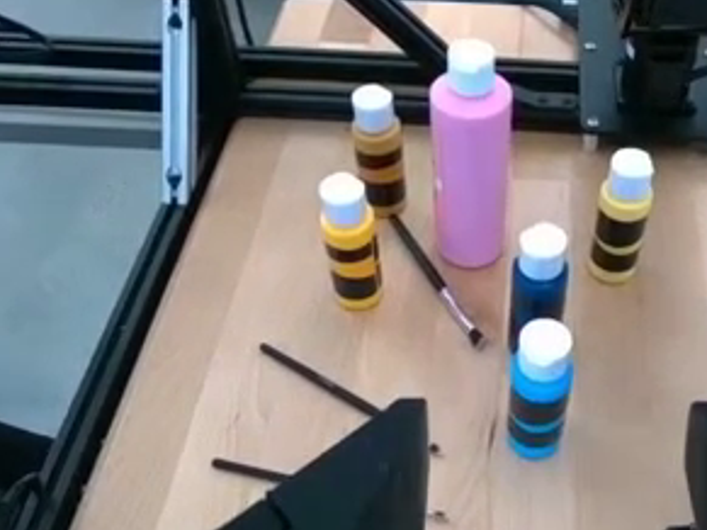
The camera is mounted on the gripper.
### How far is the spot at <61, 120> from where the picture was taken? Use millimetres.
I'd say 2121 mm.

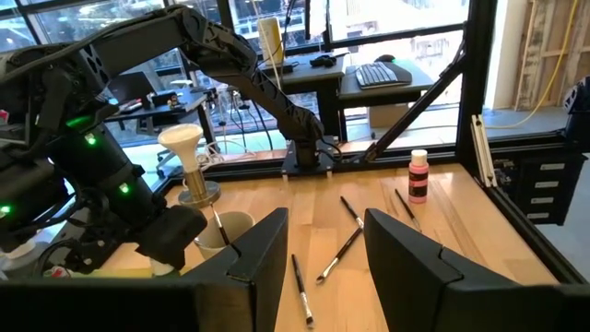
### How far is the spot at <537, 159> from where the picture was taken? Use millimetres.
I'd say 646 mm.

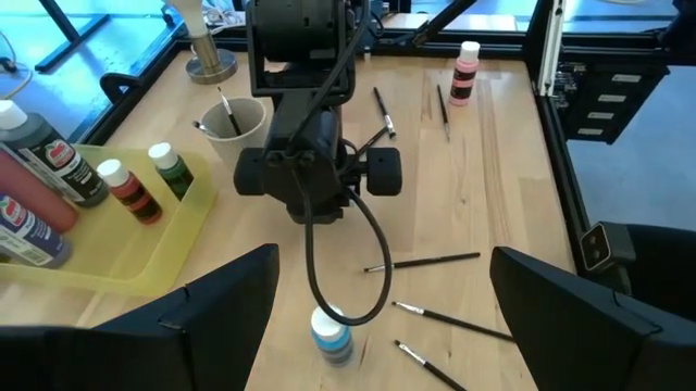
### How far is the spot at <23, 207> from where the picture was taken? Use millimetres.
I'd say 402 mm.

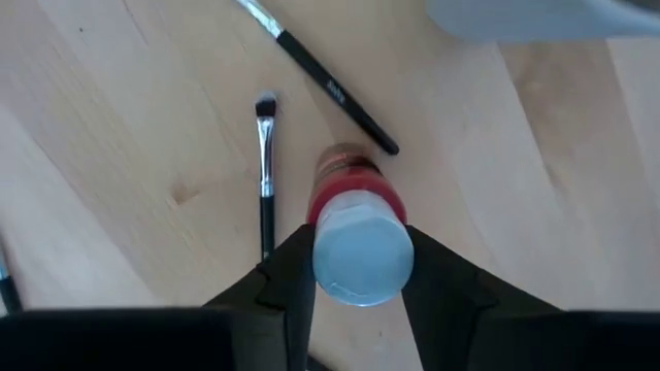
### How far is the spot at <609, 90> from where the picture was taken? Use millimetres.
I'd say 169 mm.

